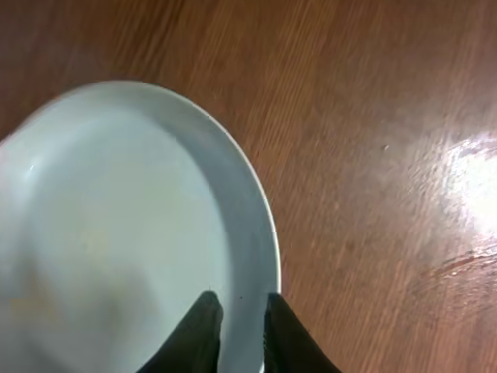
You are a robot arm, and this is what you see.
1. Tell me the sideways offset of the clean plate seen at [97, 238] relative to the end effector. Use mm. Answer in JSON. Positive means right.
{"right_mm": -92}
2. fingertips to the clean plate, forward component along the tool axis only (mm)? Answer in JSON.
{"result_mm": 110}
